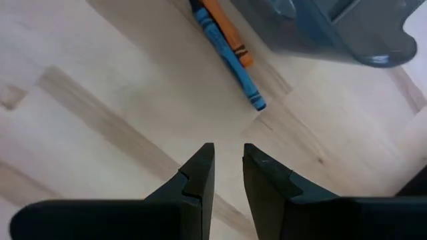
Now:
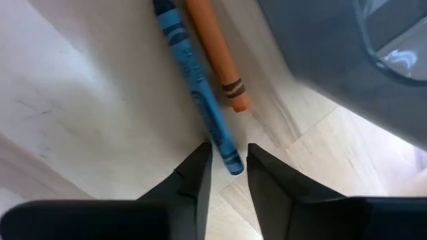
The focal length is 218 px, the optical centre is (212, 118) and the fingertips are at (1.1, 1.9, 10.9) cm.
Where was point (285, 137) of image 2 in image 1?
[279, 91]
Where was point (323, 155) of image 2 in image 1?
[315, 103]
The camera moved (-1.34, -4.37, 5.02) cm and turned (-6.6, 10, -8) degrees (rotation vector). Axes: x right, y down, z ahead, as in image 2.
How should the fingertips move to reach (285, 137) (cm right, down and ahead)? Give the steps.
Same point in image 1: (279, 91)
Lens distortion: small
Corrected for the turn = (279, 91) rotated by (6.6, -10, 8) degrees = (245, 73)
Parallax in y = 73 − 137 = -64 px
Pixels from centre = 73 − 118 = -45 px
Depth = (focal length × move down − pixels from centre × move ahead) ÷ parallax = (218 × (-4.37) − (-45) × 5.02) ÷ (-64) = (-952.66 − (-225.9)) ÷ (-64) = -726.76 ÷ (-64) = 11.4 cm
Right of the camera = (x − centre x) × depth ÷ focal length = (285 − 212) × 11.4 ÷ 218 = 3.8 cm
Down from the camera = (y − centre y) × depth ÷ focal length = (137 − 118) × 11.4 ÷ 218 = 1.0 cm
From the fingertips = (right, down, depth) − fingertips = (3.8, 1.0, 11.4) − (1.1, 1.9, 10.9) = (2.7, -0.9, 0.5) cm
Between the fingers? maybe
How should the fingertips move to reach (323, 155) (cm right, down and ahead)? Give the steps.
Same point in image 1: (315, 103)
Lens distortion: small
Corrected for the turn = (315, 103) rotated by (6.6, -10, 8) degrees = (275, 91)
Parallax in y = 91 − 155 = -64 px
Pixels from centre = 91 − 118 = -27 px
Depth = (focal length × move down − pixels from centre × move ahead) ÷ parallax = (218 × (-4.37) − (-27) × 5.02) ÷ (-64) = (-952.66 − (-135.54)) ÷ (-64) = -817.12 ÷ (-64) = 12.8 cm
Right of the camera = (x − centre x) × depth ÷ focal length = (323 − 212) × 12.8 ÷ 218 = 6.5 cm
Down from the camera = (y − centre y) × depth ÷ focal length = (155 − 118) × 12.8 ÷ 218 = 2.2 cm
From the fingertips = (right, down, depth) − fingertips = (6.5, 2.2, 12.8) − (1.1, 1.9, 10.9) = (5.4, 0.3, 1.9) cm
Between the fingers? no
